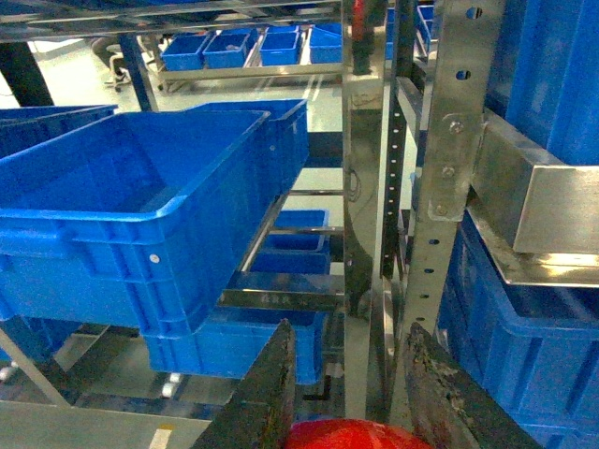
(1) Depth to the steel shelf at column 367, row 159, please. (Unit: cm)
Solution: 38.4 centimetres
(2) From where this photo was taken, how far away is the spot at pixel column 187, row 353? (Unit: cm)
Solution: 86.0 centimetres
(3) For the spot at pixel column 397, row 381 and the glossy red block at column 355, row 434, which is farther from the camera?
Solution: the spot at pixel column 397, row 381
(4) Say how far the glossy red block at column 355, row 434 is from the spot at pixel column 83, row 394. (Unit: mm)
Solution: 1005 millimetres
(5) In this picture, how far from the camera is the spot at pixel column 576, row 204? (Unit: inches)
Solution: 10.5 inches
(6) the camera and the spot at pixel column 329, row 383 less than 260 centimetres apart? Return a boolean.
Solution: true
